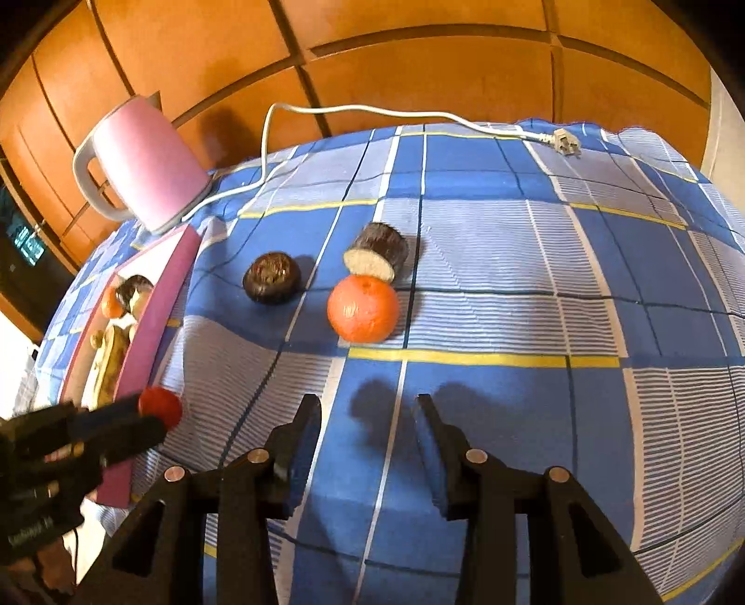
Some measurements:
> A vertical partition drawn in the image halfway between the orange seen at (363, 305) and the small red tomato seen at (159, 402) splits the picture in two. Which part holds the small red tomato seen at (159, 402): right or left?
left
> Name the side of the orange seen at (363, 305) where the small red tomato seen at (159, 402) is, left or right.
left
